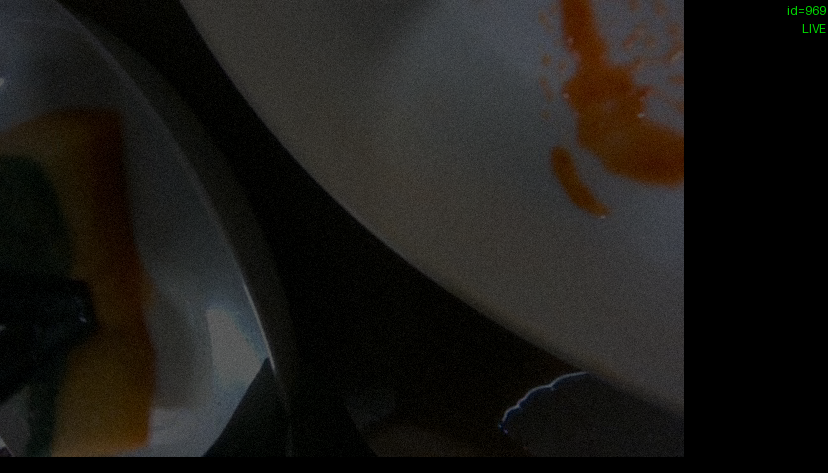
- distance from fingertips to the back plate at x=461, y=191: 0.061 metres
